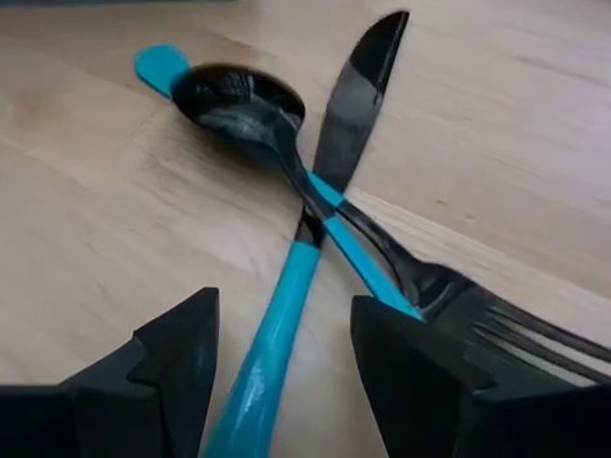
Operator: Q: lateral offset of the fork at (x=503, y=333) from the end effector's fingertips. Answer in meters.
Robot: Around 0.061 meters to the right.
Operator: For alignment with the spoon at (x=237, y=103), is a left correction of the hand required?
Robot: Yes
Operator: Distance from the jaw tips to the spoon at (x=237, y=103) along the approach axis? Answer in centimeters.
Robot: Close to 5.8 centimeters.
